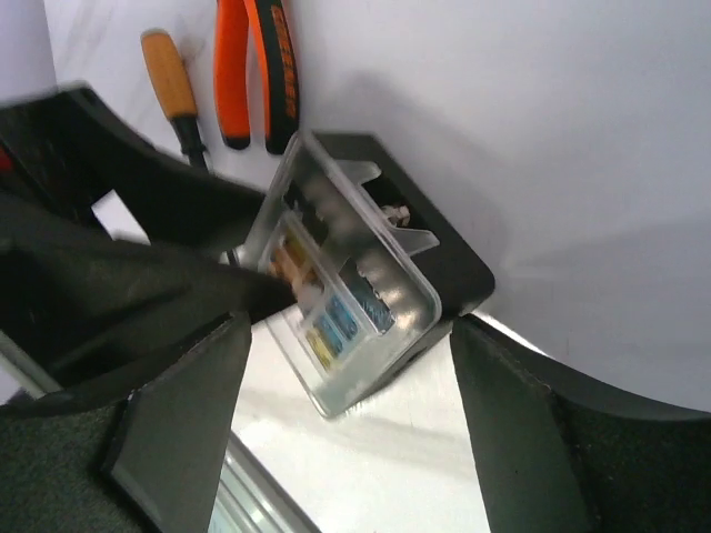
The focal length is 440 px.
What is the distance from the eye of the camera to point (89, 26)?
0.413 metres

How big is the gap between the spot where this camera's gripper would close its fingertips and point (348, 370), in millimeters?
25

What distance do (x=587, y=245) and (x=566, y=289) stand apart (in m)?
0.015

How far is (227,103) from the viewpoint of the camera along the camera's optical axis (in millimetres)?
228

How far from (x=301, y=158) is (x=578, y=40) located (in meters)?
0.094

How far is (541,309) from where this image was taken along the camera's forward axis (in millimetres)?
143

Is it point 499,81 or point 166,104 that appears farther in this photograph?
point 166,104

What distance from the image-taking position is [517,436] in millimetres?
92

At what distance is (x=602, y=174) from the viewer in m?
0.122

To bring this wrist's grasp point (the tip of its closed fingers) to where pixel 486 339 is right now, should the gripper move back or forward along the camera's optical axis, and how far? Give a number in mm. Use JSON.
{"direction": "back", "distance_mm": 34}

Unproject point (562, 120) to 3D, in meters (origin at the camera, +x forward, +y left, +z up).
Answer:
(0.127, -0.060, 0.044)

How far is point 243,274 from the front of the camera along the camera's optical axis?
14.5 centimetres

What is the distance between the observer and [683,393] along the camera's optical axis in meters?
0.118

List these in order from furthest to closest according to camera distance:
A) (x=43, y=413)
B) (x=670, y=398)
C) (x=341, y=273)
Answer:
(x=341, y=273), (x=670, y=398), (x=43, y=413)

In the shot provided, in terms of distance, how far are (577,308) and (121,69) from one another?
0.408m

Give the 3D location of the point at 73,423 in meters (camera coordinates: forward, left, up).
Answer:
(0.057, 0.038, -0.020)

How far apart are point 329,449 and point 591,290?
178 millimetres

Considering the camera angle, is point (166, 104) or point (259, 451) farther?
point (259, 451)

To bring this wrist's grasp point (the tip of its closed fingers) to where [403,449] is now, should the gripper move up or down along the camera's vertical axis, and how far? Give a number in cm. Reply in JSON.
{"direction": "down", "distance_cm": 6.7}

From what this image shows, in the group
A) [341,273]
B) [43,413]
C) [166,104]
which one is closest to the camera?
[43,413]

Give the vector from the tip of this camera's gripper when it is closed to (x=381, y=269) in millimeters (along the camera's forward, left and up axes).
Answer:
(-8, -13, 18)

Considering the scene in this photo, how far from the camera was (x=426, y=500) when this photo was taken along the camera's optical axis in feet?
0.659

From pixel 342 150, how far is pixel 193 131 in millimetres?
162

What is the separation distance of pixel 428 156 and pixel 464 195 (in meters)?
0.022

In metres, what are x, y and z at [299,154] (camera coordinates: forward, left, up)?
(0.161, 0.022, 0.042)

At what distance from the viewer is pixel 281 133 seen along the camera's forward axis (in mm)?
206
